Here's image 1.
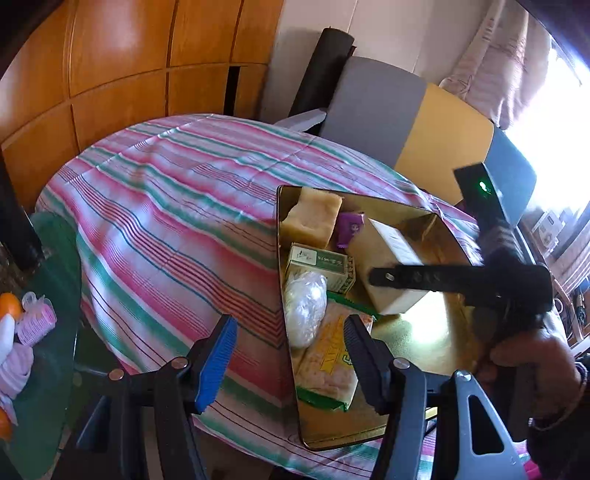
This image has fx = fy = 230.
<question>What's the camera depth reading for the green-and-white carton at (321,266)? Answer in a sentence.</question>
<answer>The image puts the green-and-white carton at (321,266) at a depth of 227 millimeters.</answer>
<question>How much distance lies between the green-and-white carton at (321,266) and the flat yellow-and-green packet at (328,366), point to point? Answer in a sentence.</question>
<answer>Taking depth into account, the green-and-white carton at (321,266) and the flat yellow-and-green packet at (328,366) are 99 millimeters apart.</answer>
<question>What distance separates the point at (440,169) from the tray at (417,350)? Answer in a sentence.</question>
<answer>The distance separating the point at (440,169) and the tray at (417,350) is roughly 937 millimeters.</answer>
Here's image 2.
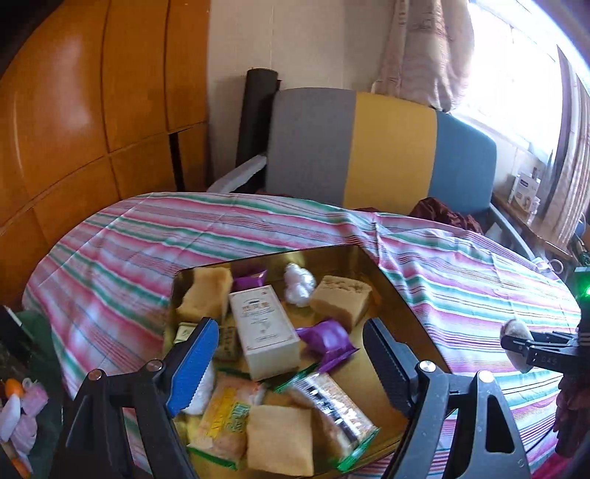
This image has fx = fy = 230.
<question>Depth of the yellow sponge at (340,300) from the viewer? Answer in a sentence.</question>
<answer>Seen from the camera, the yellow sponge at (340,300) lies at a depth of 267 millimeters.</answer>
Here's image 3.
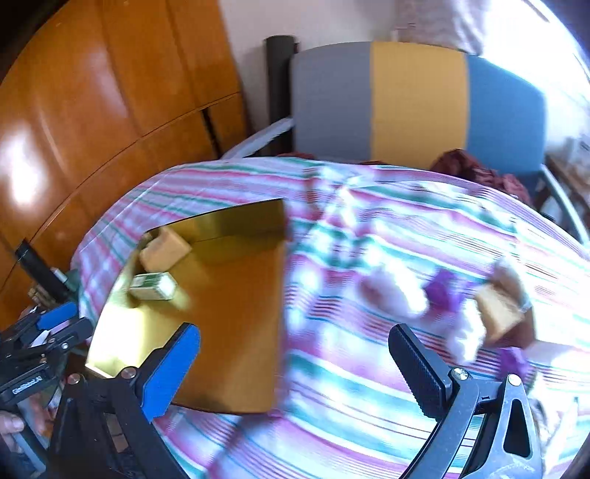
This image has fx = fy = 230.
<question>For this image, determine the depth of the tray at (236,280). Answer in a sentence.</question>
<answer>The tray at (236,280) has a depth from the camera of 305 millimeters.</answer>
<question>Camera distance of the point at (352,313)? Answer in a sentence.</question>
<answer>The point at (352,313) has a depth from the camera of 235 millimeters.</answer>
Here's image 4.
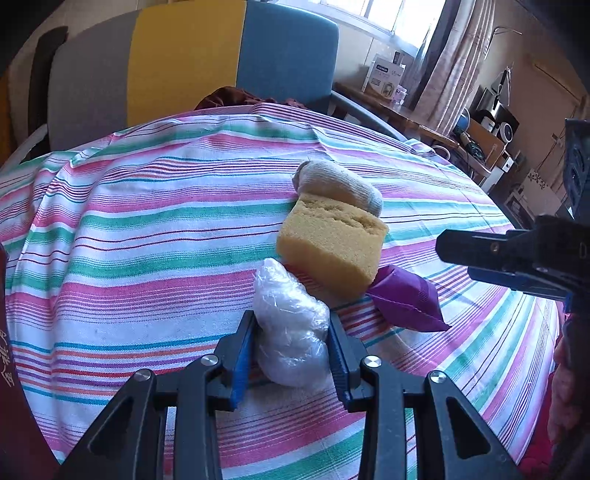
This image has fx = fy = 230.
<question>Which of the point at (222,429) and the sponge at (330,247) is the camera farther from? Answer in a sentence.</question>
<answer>Given the point at (222,429) and the sponge at (330,247), the farther one from the lens is the sponge at (330,247).</answer>
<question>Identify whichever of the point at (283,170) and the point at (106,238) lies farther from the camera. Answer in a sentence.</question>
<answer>Measured from the camera, the farther of the point at (283,170) and the point at (106,238) is the point at (283,170).</answer>
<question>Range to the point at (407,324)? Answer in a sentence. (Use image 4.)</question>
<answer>The image puts the point at (407,324) at a depth of 123 millimeters.</answer>
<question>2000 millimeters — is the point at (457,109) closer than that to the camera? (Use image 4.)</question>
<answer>yes</answer>
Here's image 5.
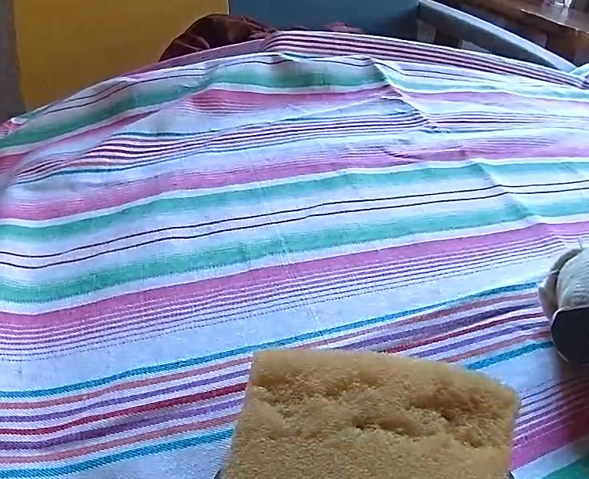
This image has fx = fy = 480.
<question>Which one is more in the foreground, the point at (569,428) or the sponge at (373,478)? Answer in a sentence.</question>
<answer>Of the point at (569,428) and the sponge at (373,478), nearest the camera position is the sponge at (373,478).</answer>
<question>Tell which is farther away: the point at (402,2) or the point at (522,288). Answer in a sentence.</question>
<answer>Ranking the point at (402,2) and the point at (522,288) by depth, the farther comes out as the point at (402,2).</answer>
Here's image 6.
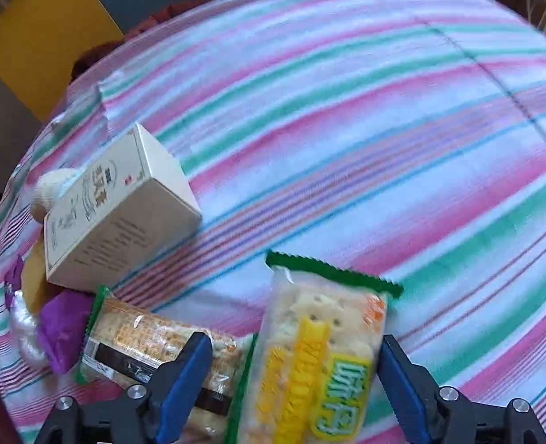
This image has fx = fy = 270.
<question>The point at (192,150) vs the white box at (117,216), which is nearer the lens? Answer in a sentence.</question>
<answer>Looking at the point at (192,150) and the white box at (117,216), what sits nearer the lens is the white box at (117,216).</answer>
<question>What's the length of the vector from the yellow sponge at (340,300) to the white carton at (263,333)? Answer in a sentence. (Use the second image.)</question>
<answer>The distance from the yellow sponge at (340,300) to the white carton at (263,333) is 109 millimeters.</answer>
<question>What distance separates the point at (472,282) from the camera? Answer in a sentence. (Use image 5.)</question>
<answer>The distance between the lens and the point at (472,282) is 191 millimeters.</answer>
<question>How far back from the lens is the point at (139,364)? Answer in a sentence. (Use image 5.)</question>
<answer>The point at (139,364) is at a depth of 153 millimeters.</answer>
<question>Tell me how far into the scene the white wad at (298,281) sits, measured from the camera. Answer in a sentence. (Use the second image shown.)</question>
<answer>The white wad at (298,281) has a depth from the camera of 303 millimeters.</answer>
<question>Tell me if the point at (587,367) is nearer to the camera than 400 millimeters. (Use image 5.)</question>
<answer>yes</answer>
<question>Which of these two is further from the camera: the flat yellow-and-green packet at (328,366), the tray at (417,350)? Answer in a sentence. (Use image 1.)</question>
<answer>Seen from the camera, of the flat yellow-and-green packet at (328,366) and the tray at (417,350) the further one is the tray.</answer>
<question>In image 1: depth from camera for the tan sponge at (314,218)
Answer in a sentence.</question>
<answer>Along the camera's viewing axis, the tan sponge at (314,218) is 255 millimeters out.</answer>
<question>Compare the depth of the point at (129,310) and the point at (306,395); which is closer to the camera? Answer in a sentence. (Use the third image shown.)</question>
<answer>Checking the point at (129,310) against the point at (306,395), the one with less depth is the point at (306,395).</answer>
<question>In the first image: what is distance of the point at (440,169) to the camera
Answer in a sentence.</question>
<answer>The depth of the point at (440,169) is 800 millimeters.</answer>
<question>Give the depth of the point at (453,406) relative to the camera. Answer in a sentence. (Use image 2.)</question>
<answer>The point at (453,406) lies at roughly 53 millimeters from the camera.</answer>
